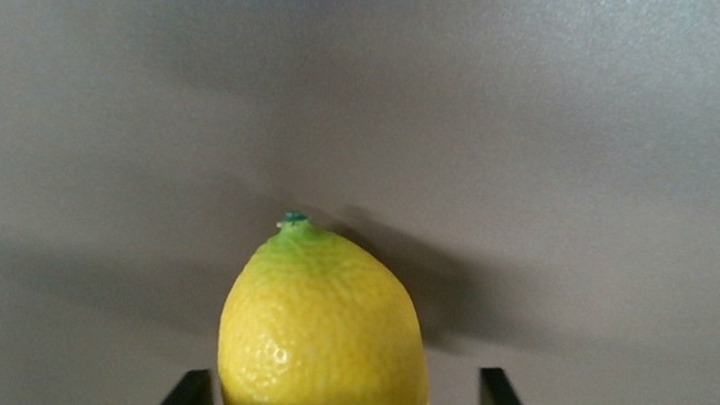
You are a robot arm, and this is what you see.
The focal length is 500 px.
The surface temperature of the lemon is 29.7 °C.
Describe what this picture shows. A yellow lemon with a greenish tip sits against a plain grey surface, with two dark gripper tips at the bottom edge of the view.
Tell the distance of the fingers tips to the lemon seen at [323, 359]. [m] 0.048m.
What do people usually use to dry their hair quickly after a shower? A hair dryer
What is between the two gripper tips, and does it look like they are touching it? A lemon is between the tips, and no contact with it can be seen.
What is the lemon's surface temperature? 29.7 °C
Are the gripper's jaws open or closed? The jaws are open, with their tips spread apart.
